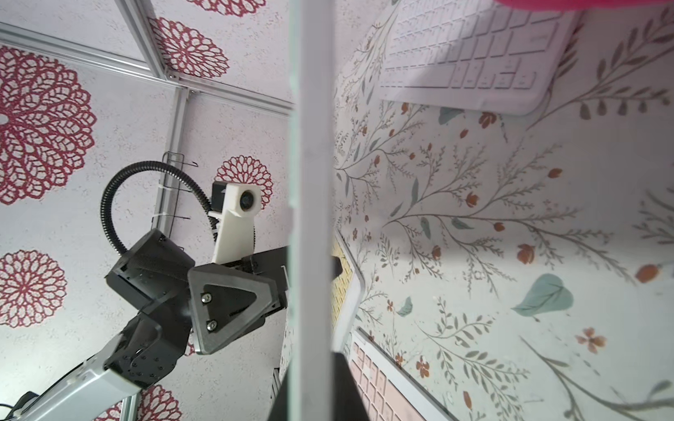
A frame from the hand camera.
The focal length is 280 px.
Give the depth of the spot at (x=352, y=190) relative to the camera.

44.8 centimetres

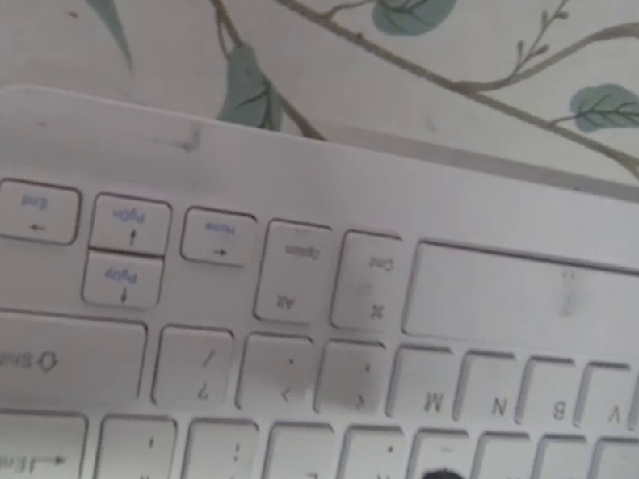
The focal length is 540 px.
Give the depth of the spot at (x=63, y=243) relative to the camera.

8.2 centimetres

